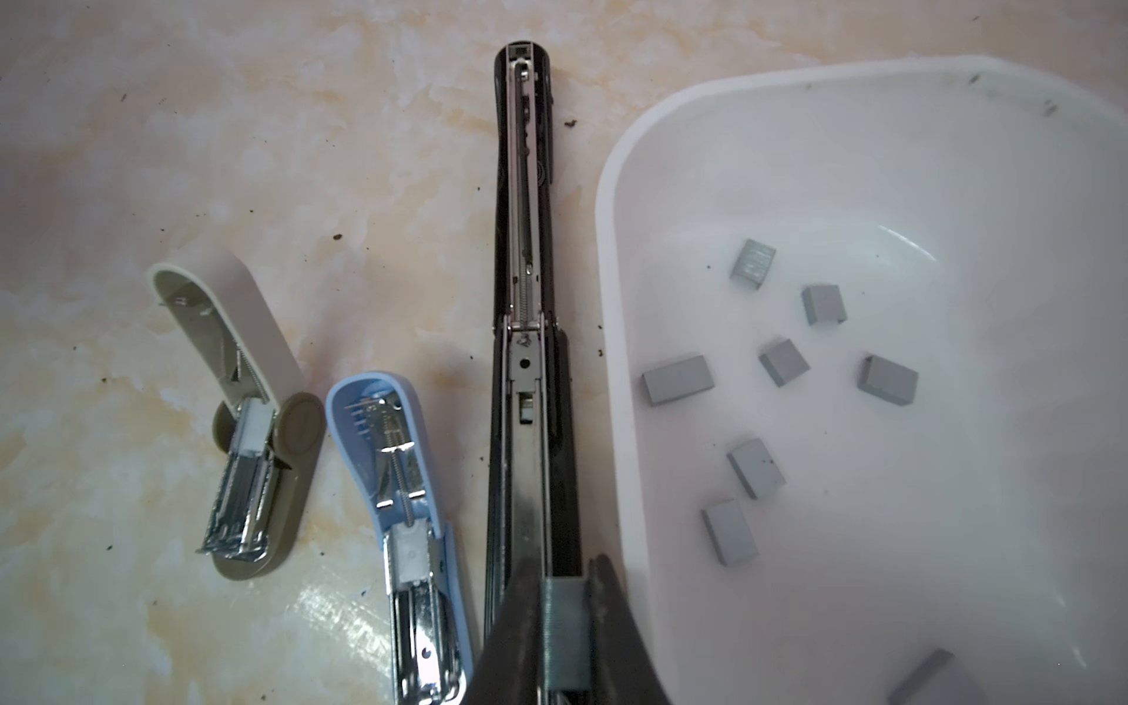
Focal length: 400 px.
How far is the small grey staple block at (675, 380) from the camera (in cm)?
16.0
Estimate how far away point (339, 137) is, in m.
0.219
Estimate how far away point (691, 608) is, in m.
0.141
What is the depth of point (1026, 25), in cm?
21.5
